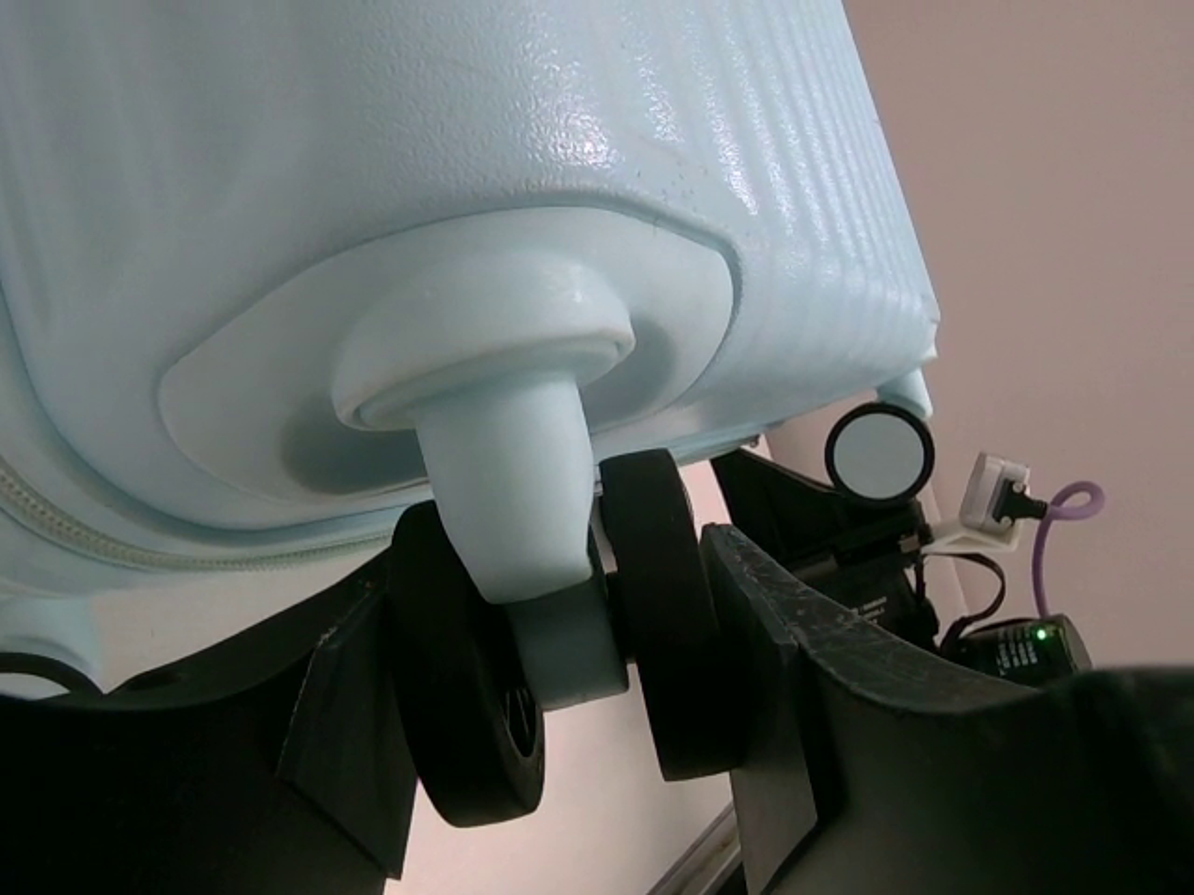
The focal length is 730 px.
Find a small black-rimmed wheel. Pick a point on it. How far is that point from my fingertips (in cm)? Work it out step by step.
Where the fingertips would meet: pixel (573, 537), depth: about 14.9 cm
Small black-rimmed wheel: pixel (471, 709), depth: about 10.3 cm
Ahead = object depth - fingertip depth = 10.3 - 14.9 = -4.6 cm
Right of the fingertips: about -1.3 cm
Down from the fingertips: about 1.9 cm
Distance = sqrt(ahead^2 + right^2 + down^2) = sqrt((-4.6)^2 + (-1.3)^2 + 1.9^2) = 5.1 cm
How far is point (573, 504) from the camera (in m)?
0.105
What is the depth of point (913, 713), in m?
0.050
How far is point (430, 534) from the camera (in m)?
0.111
